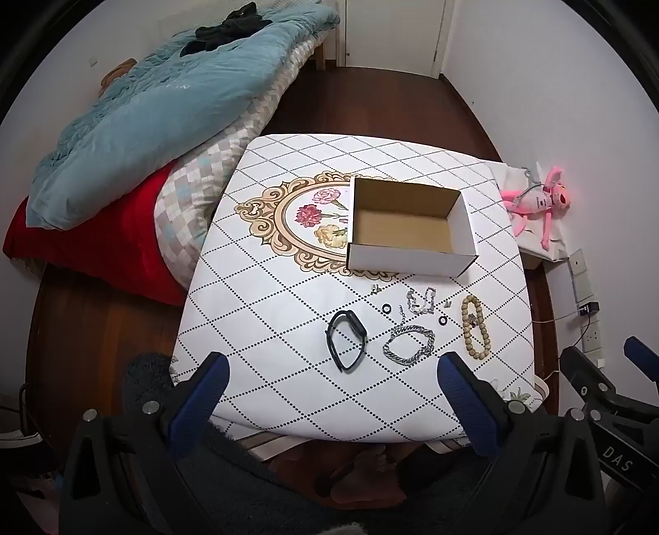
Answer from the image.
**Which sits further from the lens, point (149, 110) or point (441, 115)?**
point (441, 115)

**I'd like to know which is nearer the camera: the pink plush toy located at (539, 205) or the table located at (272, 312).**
the table

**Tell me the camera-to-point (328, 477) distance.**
around 21.9 inches

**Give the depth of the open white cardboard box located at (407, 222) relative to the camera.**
around 15.6 inches

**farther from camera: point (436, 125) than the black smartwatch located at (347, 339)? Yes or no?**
yes

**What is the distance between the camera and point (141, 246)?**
around 16.3 inches

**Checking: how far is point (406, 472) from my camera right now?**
around 15.0 inches

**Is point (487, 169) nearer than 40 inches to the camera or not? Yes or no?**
yes

